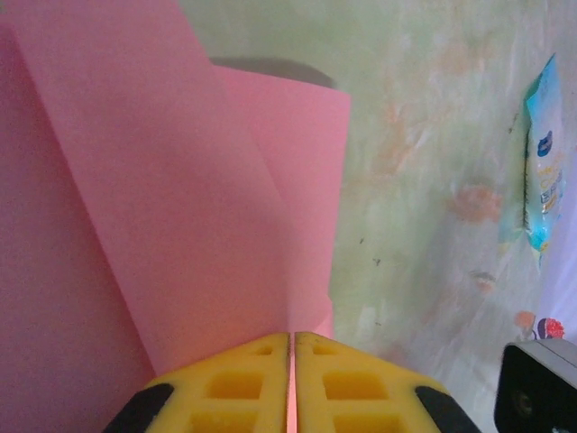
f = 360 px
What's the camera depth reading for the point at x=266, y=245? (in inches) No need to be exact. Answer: 3 inches.
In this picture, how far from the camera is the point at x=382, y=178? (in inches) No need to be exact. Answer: 5 inches.
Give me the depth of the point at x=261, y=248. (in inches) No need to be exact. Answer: 3 inches.
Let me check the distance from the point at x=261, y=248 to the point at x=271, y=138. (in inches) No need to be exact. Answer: 1 inch.
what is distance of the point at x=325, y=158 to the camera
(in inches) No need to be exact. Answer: 4 inches.
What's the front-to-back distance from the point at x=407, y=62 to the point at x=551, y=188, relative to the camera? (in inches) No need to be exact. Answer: 7 inches.
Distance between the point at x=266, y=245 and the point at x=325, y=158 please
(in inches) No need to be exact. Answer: 1 inch.
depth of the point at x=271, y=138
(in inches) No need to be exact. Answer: 3 inches.
